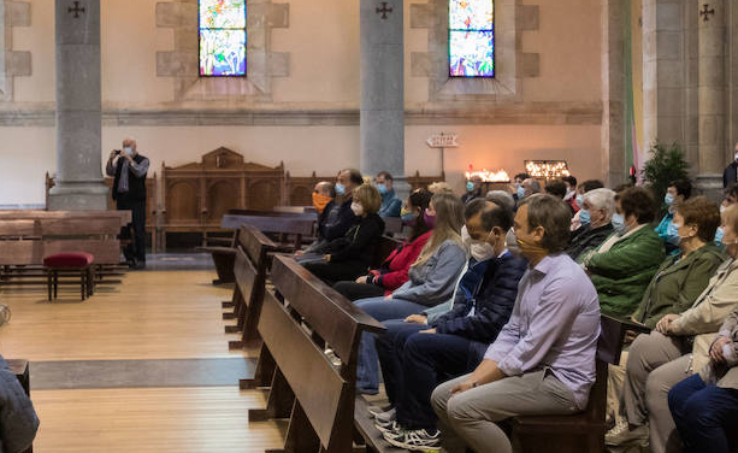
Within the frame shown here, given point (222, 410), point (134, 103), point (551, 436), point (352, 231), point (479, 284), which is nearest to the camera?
point (551, 436)

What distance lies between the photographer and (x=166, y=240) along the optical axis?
19.3 m

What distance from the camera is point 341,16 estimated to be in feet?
67.0

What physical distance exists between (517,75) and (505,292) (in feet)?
51.2

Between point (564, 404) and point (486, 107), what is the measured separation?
16.1m

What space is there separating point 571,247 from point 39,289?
21.8 feet

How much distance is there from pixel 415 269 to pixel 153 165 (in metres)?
13.0

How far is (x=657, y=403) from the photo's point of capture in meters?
5.21

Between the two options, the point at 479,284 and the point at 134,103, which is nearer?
the point at 479,284

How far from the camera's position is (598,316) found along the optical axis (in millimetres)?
4861

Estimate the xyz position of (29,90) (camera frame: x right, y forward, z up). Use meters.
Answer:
(-5.12, 19.74, 2.04)

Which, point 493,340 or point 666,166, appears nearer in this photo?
point 493,340

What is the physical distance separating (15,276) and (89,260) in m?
2.27

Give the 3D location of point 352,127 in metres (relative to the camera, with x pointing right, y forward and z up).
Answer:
(-0.26, 20.36, 1.54)

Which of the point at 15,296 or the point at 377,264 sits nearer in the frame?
the point at 377,264

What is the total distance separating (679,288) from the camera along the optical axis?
5.99 m

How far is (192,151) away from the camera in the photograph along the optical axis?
785 inches

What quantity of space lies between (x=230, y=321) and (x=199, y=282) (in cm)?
350

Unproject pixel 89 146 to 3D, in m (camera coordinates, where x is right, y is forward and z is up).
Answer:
(-3.22, 15.11, 0.92)

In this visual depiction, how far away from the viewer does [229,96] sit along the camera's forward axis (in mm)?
20119

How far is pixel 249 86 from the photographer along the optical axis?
20.3 meters

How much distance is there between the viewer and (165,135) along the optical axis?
65.3ft

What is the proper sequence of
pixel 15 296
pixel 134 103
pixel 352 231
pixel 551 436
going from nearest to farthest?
1. pixel 551 436
2. pixel 352 231
3. pixel 15 296
4. pixel 134 103
